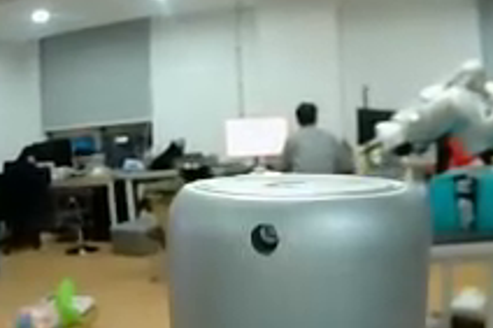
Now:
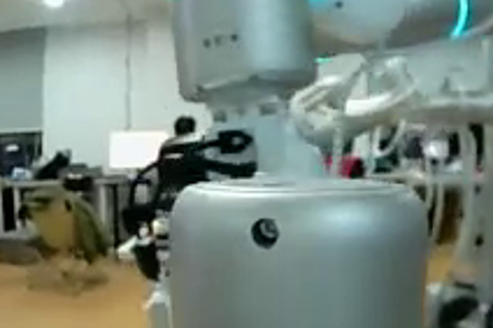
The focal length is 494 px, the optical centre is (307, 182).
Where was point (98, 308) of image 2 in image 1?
hidden
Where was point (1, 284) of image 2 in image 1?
[119, 278]
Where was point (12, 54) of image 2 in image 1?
[116, 46]
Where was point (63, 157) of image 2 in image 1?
[177, 146]
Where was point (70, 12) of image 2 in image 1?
[177, 2]
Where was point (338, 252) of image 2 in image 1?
moved
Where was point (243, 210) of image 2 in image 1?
moved
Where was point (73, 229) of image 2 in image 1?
hidden
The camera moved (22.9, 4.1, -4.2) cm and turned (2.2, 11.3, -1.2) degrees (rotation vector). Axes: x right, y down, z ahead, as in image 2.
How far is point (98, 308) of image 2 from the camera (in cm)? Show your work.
Match in image 1: hidden, so can't triangulate
Depth ≈ 296.4 cm
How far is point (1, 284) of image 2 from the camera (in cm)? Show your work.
Match in image 1: (119, 278)
Lens distortion: too large to triangulate
Depth ≈ 329.4 cm
